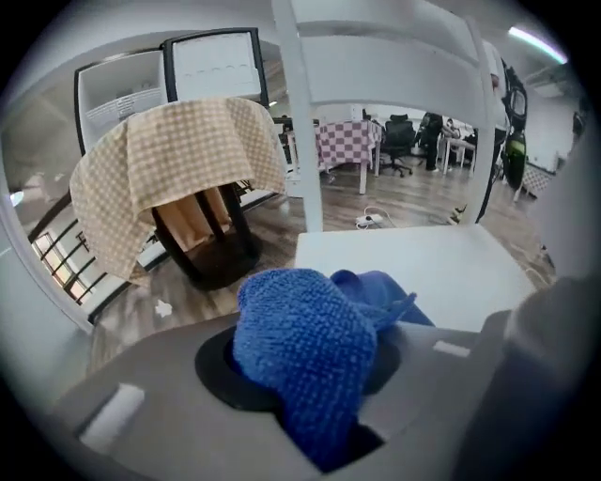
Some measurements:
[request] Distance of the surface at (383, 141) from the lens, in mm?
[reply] around 2028 mm
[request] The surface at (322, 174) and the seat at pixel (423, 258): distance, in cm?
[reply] around 252 cm
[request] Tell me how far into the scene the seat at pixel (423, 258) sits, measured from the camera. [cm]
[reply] around 15 cm
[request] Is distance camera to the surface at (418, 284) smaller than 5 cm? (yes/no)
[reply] no
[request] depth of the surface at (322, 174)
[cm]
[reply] around 238 cm
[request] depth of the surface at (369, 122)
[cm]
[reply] around 103 cm
